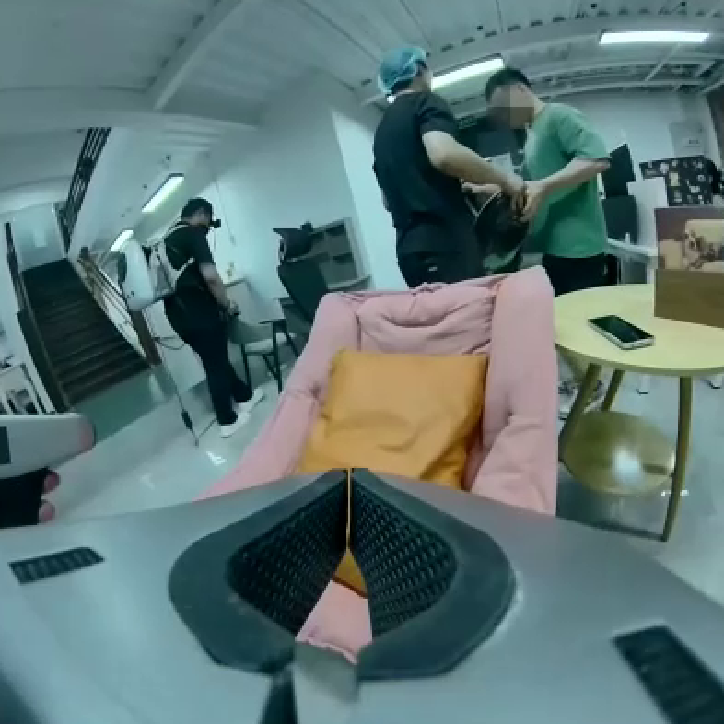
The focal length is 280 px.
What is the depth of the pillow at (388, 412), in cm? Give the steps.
Real size ≈ 33.3 cm
Edge pixels: (322, 405), (478, 423)
Apparent size = √((478 - 322)² + (423 - 405)²) = 157 px
Depth = focal length · real size / apparent size = 280 · 33.3 / 157 = 59.4 cm
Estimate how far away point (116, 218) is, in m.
3.76
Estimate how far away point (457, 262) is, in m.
0.91
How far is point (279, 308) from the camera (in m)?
3.32
